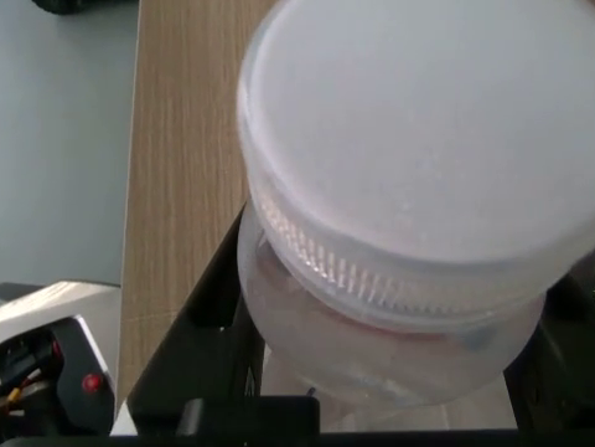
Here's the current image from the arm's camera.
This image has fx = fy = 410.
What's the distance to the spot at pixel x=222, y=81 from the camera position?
29.9 centimetres
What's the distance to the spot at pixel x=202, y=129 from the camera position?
28.1 centimetres
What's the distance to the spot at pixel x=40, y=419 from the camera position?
70.6 centimetres
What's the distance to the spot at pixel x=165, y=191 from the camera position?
26.2 centimetres
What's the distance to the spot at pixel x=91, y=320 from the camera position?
72.3 centimetres
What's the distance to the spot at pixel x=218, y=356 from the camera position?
7.7 centimetres
